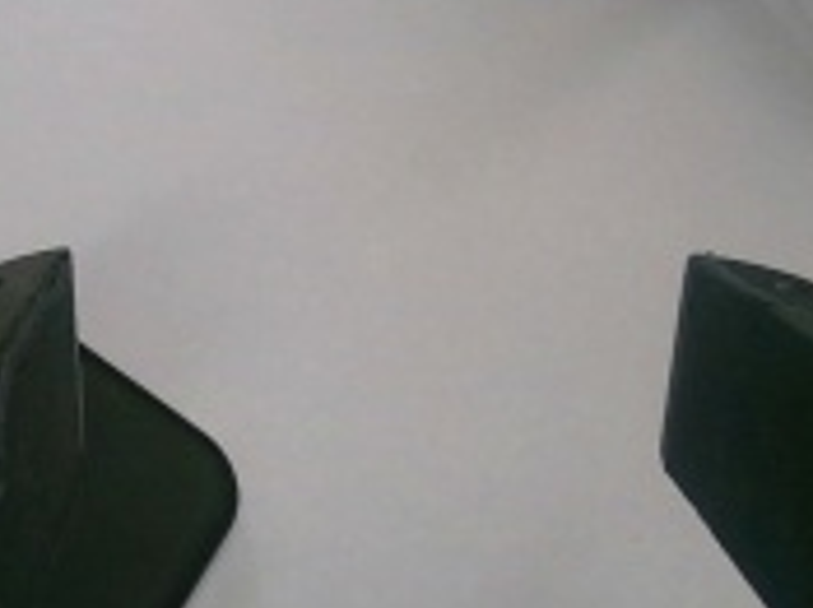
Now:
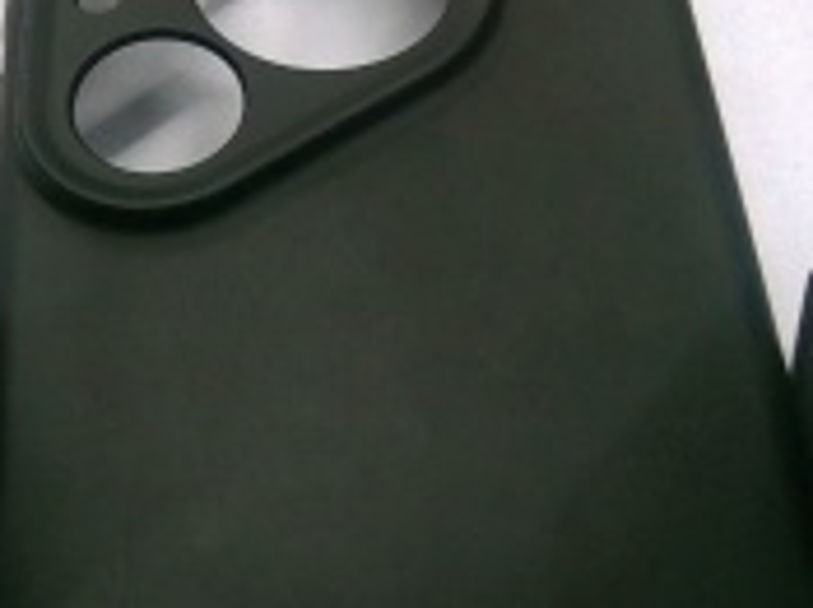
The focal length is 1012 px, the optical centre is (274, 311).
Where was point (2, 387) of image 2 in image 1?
on the gripper
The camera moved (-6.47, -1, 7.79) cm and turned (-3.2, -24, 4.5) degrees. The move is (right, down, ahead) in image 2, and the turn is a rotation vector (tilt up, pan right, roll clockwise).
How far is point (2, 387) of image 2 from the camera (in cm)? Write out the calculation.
Same point in image 1: it moves with the camera, so can't triangulate
Estimated depth ≈ 9.0 cm
